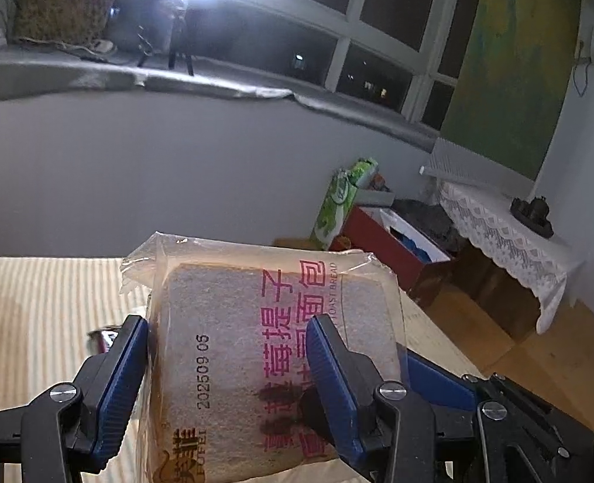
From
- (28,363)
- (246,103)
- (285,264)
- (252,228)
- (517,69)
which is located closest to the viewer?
(285,264)

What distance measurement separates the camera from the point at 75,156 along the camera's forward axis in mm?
648

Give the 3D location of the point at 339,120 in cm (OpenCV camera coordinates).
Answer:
(12.8, -34.0, 98.3)

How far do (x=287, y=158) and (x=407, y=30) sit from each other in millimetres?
1496

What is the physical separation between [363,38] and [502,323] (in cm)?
153.6

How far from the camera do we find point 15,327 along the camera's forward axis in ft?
0.841

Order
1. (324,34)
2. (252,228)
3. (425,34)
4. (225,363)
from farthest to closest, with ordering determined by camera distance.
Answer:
1. (425,34)
2. (324,34)
3. (252,228)
4. (225,363)

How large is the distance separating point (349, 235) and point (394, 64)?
1392 mm

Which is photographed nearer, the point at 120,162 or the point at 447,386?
the point at 447,386

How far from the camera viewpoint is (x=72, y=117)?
603 mm

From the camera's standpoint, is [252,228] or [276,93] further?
[252,228]

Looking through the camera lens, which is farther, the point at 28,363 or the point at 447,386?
the point at 28,363

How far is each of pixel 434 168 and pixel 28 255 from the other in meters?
1.332

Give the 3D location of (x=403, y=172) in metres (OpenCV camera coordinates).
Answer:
(0.388, -0.241, 1.241)

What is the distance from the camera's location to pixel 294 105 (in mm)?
879

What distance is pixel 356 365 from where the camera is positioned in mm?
95

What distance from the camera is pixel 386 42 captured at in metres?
1.769

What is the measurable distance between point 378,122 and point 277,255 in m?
1.076

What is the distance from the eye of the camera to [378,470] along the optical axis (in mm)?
70

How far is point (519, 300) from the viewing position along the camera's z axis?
1308 millimetres

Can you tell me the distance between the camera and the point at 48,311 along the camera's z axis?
29.3 centimetres

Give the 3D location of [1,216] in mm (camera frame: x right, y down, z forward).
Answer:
(-658, -54, 610)

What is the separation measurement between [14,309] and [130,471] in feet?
0.665
